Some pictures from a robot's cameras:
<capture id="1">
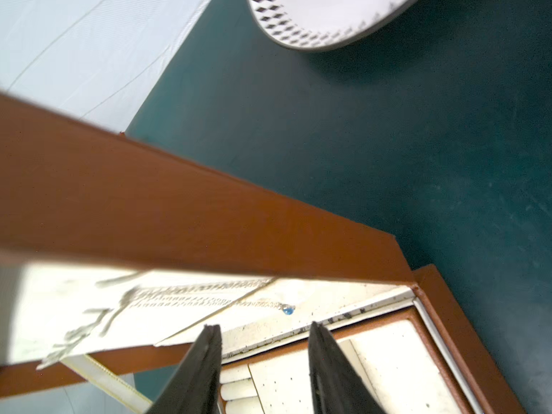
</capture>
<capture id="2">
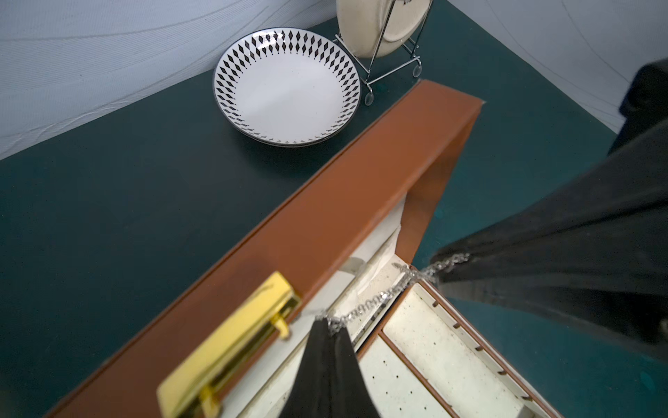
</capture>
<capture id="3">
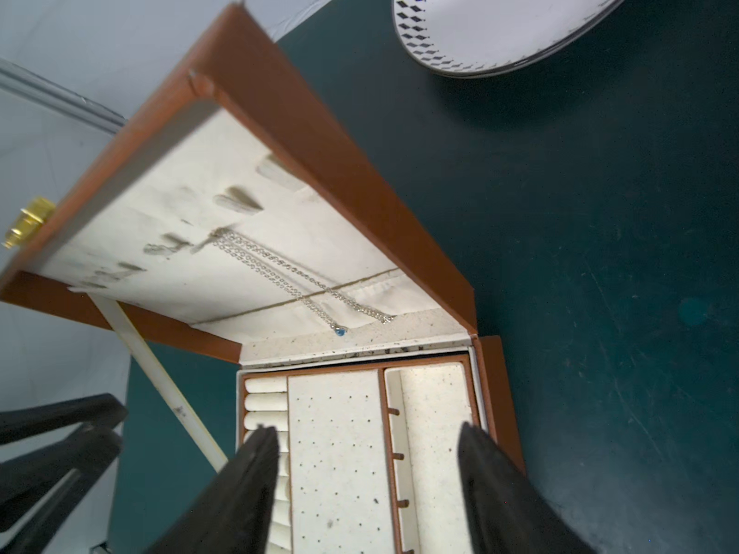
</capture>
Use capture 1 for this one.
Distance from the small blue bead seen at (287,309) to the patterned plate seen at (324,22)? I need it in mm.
roughly 235 millimeters
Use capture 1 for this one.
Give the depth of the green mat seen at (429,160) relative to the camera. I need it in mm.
Roughly 186 millimeters from the viewpoint.
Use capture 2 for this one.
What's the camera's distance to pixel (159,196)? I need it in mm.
290 millimeters, roughly.
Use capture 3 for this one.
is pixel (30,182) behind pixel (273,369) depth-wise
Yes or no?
yes
